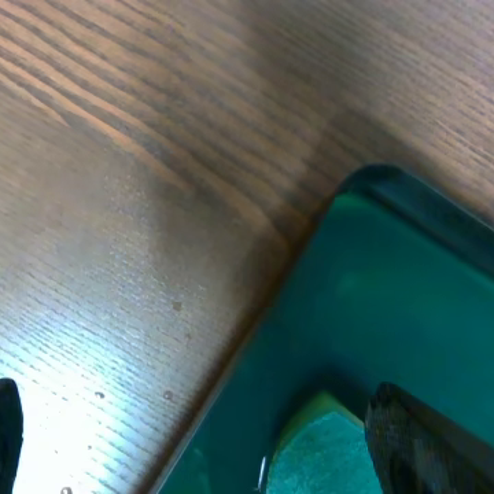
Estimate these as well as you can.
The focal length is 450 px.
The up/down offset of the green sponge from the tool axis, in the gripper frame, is 0.117 meters down.
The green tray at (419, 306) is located 0.201 meters from the end effector's fingertips.
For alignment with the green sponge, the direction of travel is right.
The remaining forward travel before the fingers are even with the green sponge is 0.078 meters.
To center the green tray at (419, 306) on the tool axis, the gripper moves 0.127 meters right and 0.068 meters down.
